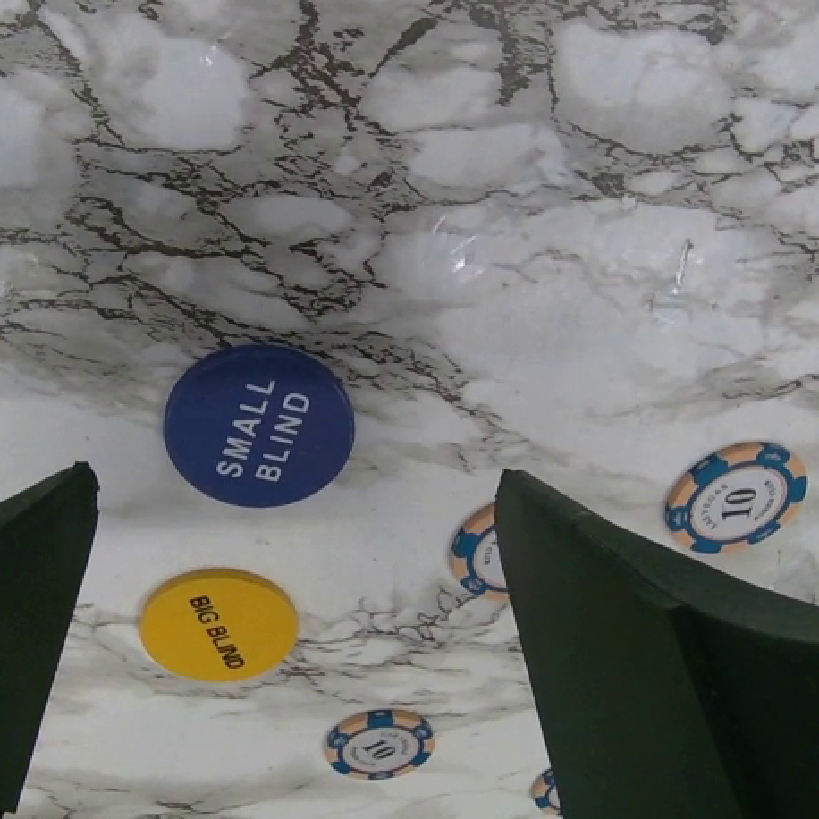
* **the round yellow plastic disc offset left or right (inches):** left 1.0
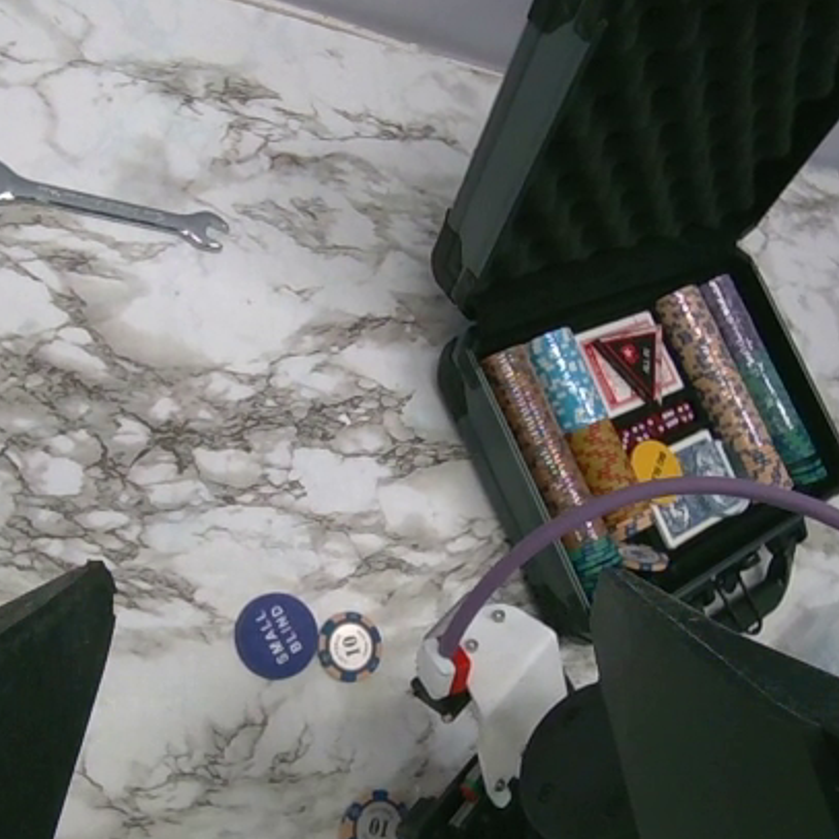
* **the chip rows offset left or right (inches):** right 5.0
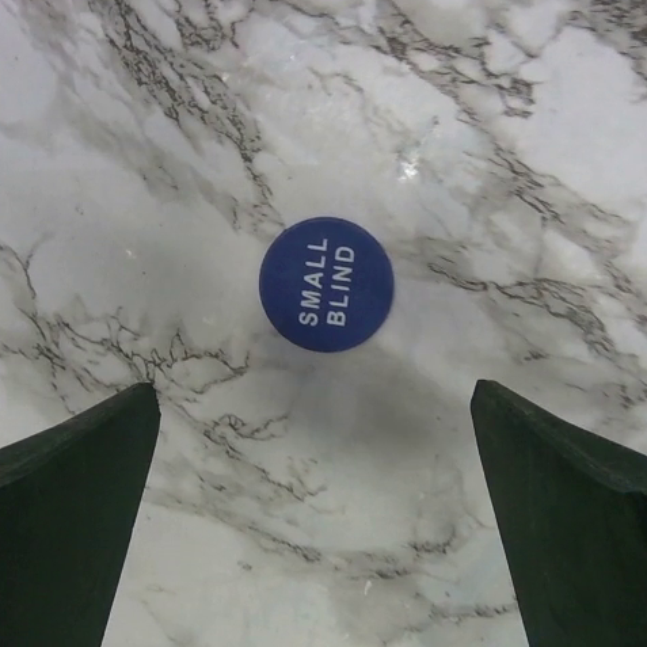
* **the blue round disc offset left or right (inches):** right 0.1
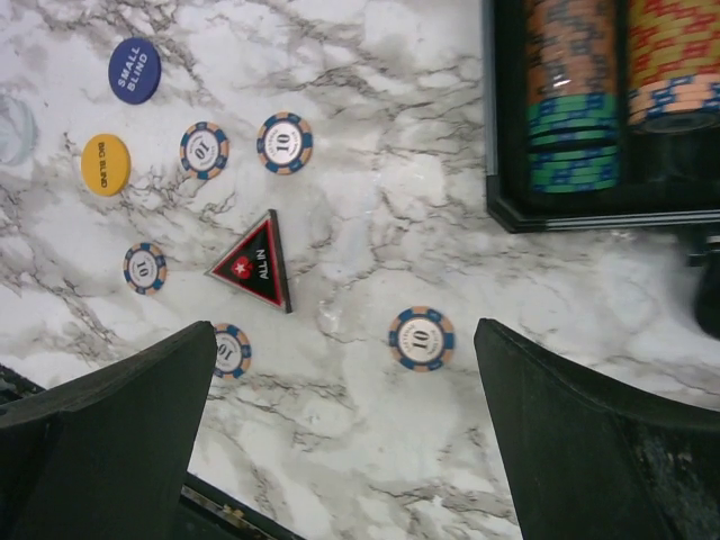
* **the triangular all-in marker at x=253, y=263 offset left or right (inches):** left 2.6
